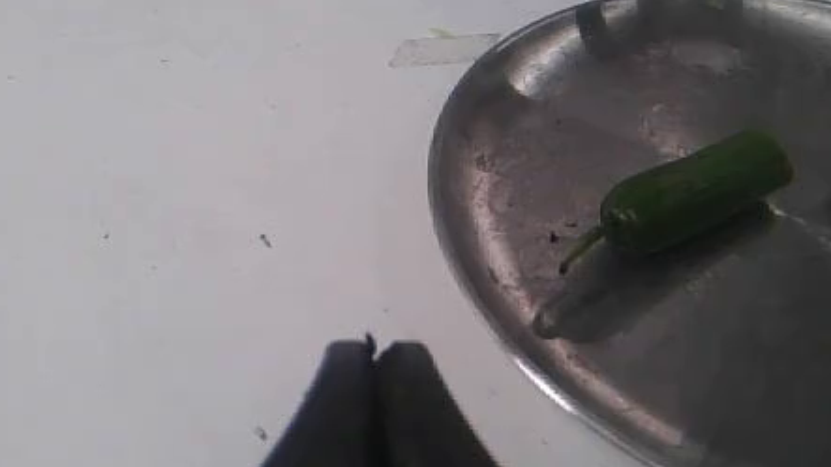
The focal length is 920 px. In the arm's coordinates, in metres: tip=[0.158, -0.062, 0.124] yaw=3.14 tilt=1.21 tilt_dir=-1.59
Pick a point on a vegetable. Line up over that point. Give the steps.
Vegetable: at (687, 192)
Where the gripper would land: below the picture
Gap right in the picture ≈ 0.106 m
Gap up in the picture ≈ 0.148 m
Picture right, in the arm's axes = (cos(yaw), sin(yaw)) = (cos(3.14), sin(3.14)) = (-1.000, 0.002)
Picture up, in the arm's axes = (-sin(yaw), cos(yaw)) = (-0.002, -1.000)
Move = gap right * picture right + gap up * picture up = 0.106 * (-1.000, 0.002) + 0.148 * (-0.002, -1.000) = (-0.106, -0.148) m
Goal = tip + move = (0.158, -0.062) + (-0.106, -0.148) = (0.052, -0.210) m
Distance to move = sqrt((-0.106)^2 + (-0.148)^2) = 0.182 m
Lined up before moving (within 0.02 m)? 0.182 >= 0.02, so no
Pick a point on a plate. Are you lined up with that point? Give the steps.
Plate: at (706, 376)
Where the gripper would land: below the picture
Gap right in the picture ≈ 0.100 m
Gap up in the picture ≈ 0.089 m
Picture right, in the arm's axes = (cos(yaw), sin(yaw)) = (cos(3.14), sin(3.14)) = (-1.000, 0.002)
Picture up, in the arm's axes = (-sin(yaw), cos(yaw)) = (-0.002, -1.000)
Move = gap right * picture right + gap up * picture up = 0.100 * (-1.000, 0.002) + 0.089 * (-0.002, -1.000) = (-0.100, -0.089) m
Goal = tip + move = (0.158, -0.062) + (-0.100, -0.089) = (0.058, -0.151) m
Distance to move = sqrt((-0.100)^2 + (-0.089)^2) = 0.134 m
Lined up (within 0.02 m)? 0.134 >= 0.02, so no
